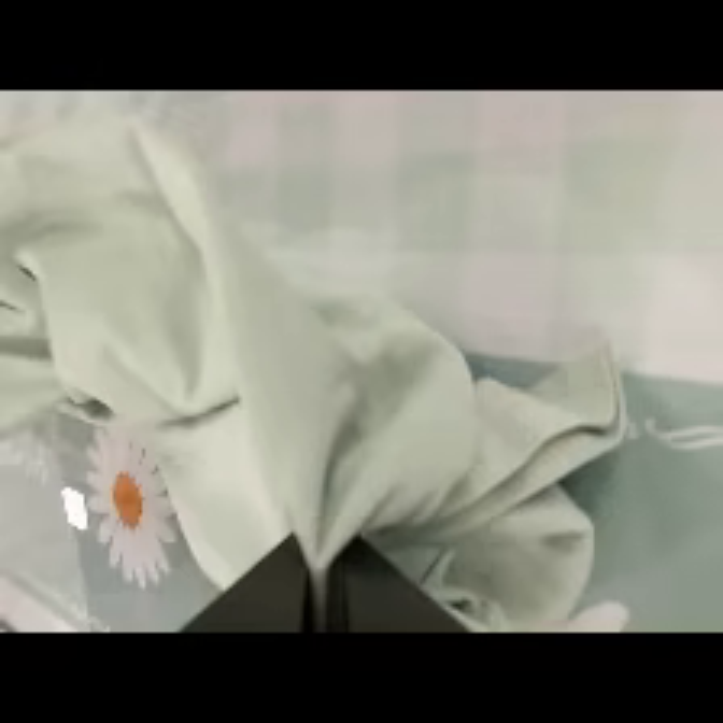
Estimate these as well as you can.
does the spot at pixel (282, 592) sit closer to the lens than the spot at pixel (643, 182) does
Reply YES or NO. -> YES.
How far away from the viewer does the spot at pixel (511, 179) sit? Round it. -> Around 28 cm.
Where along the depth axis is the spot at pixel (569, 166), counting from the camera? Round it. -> Around 26 cm.
